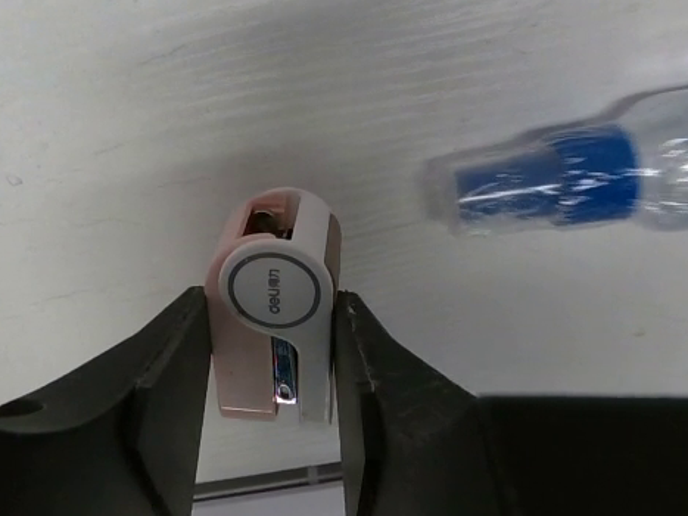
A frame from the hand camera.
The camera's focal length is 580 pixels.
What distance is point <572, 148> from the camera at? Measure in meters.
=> around 0.135 m
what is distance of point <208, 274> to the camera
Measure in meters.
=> around 0.132 m
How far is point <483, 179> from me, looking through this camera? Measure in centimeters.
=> around 13.9 cm
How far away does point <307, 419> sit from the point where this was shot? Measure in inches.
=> around 6.0 in
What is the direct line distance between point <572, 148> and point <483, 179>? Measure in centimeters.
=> around 2.0 cm
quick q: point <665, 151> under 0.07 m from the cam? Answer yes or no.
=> no
